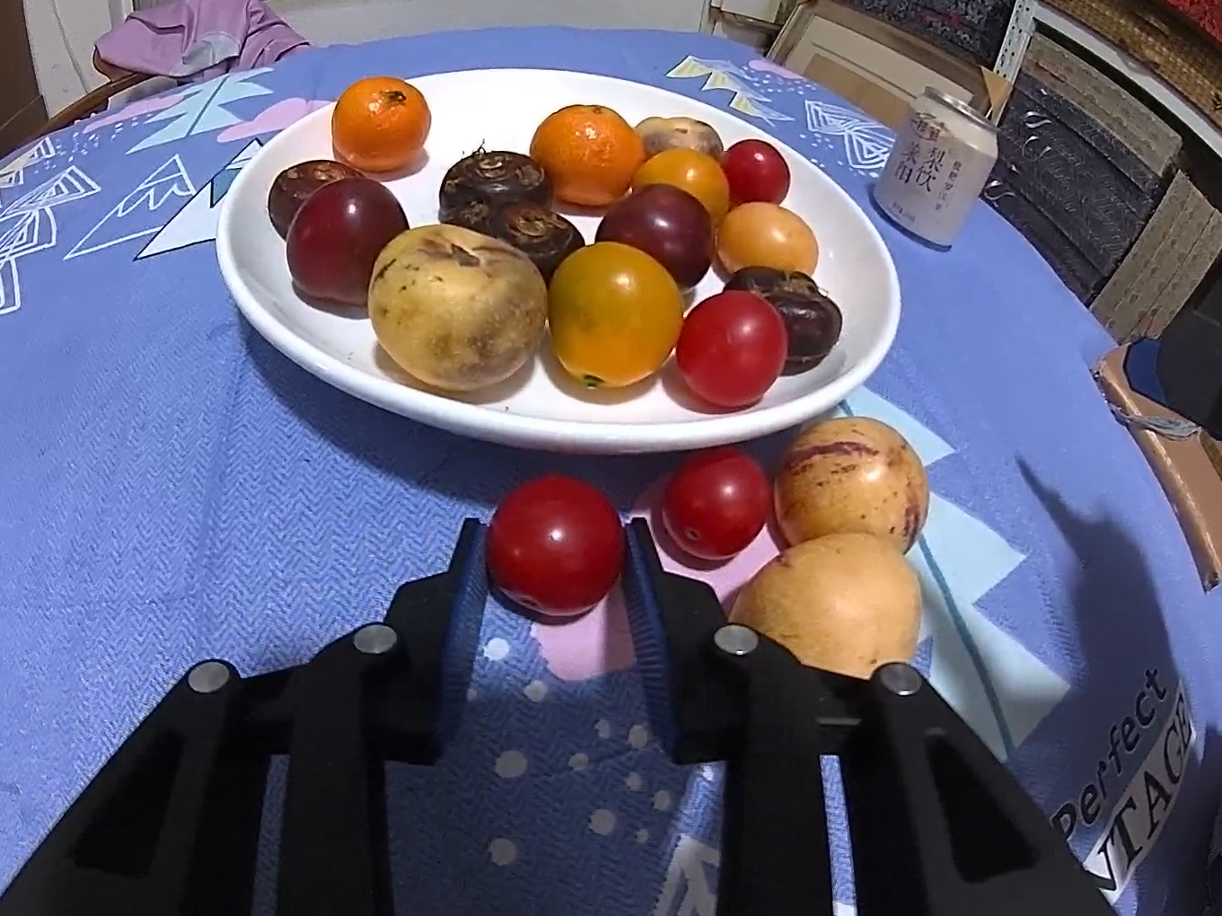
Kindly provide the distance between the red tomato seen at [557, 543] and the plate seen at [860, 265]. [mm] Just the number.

167

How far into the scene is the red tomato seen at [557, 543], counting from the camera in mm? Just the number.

107

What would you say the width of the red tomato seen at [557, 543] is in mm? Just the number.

30

